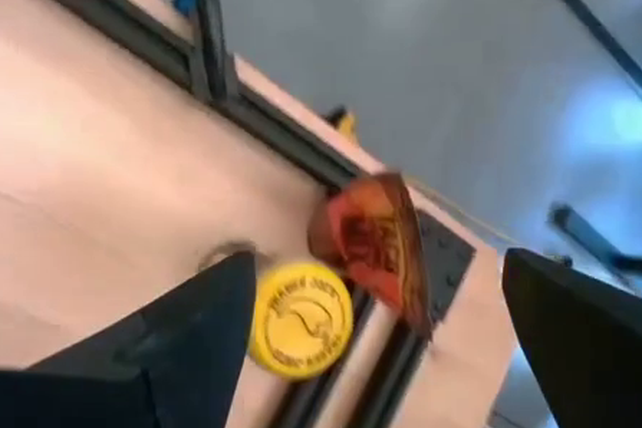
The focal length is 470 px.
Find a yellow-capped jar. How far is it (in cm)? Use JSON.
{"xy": [300, 318], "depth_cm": 20.6}
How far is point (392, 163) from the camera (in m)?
1.374
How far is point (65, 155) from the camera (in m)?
0.258
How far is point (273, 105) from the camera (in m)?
0.292
